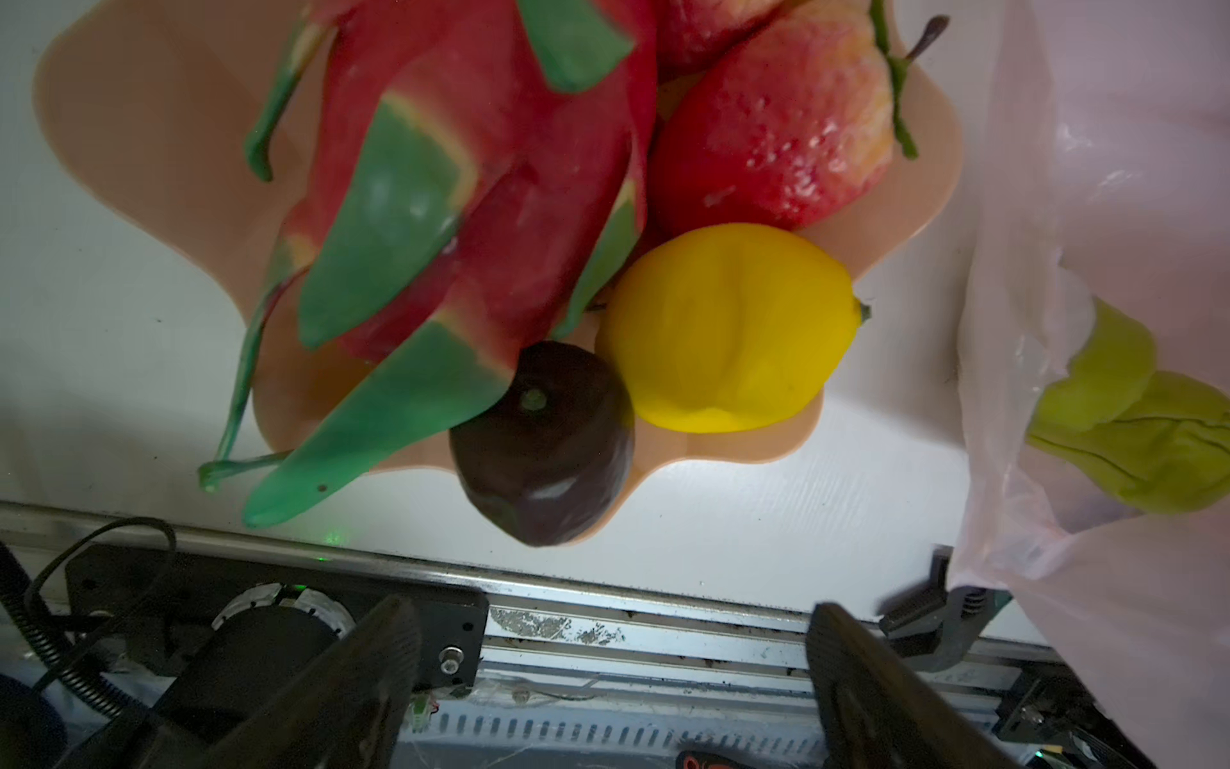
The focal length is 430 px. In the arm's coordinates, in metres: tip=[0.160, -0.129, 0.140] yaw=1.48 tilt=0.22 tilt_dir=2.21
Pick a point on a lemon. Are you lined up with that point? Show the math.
Lemon: pixel (732, 322)
Spot straight below the gripper: (592, 515)
Gap right in the image ≈ 0.041 m
Gap up in the image ≈ 0.054 m
Image right, in the arm's axes = (cos(yaw), sin(yaw)) = (cos(1.48), sin(1.48)) = (0.091, 0.996)
Image up, in the arm's axes = (-sin(yaw), cos(yaw)) = (-0.996, 0.091)
Move = gap right × image right + gap up × image up = 0.041 × (0.091, 0.996) + 0.054 × (-0.996, 0.091) = (-0.050, 0.046) m
Target = tip + move = (0.160, -0.129) + (-0.050, 0.046) = (0.110, -0.083) m
Length of the move = √((-0.050)² + 0.046²) = 0.068 m
Lined up (within 0.02 m)? 0.068 ≥ 0.02, so no
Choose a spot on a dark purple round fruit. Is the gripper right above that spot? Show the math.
Dark purple round fruit: pixel (544, 450)
Spot straight below the gripper: (592, 515)
Gap right in the image ≈ -0.013 m
Gap up in the image ≈ 0.023 m
Image right, in the arm's axes = (cos(yaw), sin(yaw)) = (cos(1.48), sin(1.48)) = (0.091, 0.996)
Image up, in the arm's axes = (-sin(yaw), cos(yaw)) = (-0.996, 0.091)
Move = gap right × image right + gap up × image up = -0.013 × (0.091, 0.996) + 0.023 × (-0.996, 0.091) = (-0.024, -0.011) m
Target = tip + move = (0.160, -0.129) + (-0.024, -0.011) = (0.136, -0.140) m
Length of the move = √((-0.024)² + (-0.011)²) = 0.026 m
Lined up (within 0.02 m)? 0.026 ≥ 0.02, so no
